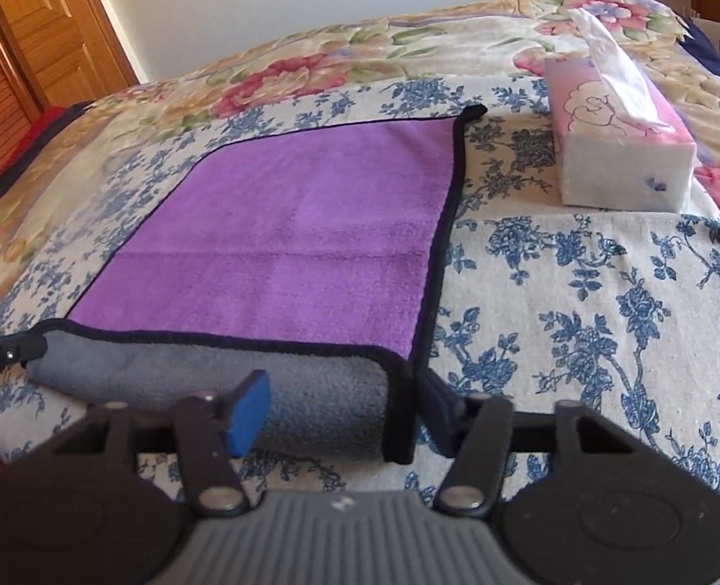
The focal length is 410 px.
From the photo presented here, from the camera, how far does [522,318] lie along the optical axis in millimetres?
184

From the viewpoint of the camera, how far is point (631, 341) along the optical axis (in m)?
0.158

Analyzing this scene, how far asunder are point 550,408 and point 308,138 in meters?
0.315

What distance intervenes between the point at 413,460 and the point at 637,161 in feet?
0.649

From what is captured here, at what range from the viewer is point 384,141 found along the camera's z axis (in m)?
0.325

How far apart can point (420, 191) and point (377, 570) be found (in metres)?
0.247

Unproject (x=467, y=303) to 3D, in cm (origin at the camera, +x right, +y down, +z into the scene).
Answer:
(5.3, 0.6, 19.8)

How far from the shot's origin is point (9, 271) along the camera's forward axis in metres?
0.433

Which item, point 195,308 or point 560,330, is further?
point 195,308

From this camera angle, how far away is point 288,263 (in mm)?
243

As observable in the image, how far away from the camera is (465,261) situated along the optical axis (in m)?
0.217

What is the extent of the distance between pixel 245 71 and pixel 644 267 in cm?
77.0

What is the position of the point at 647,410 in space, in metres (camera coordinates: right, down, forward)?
(0.120, 0.049, 0.135)

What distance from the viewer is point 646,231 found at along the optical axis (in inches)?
7.52

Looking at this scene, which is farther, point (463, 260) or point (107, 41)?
point (107, 41)

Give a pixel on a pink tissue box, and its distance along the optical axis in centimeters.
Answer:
[617,140], 18.3 centimeters

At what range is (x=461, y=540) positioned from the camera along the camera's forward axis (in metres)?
0.047

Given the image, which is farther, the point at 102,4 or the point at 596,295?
the point at 102,4
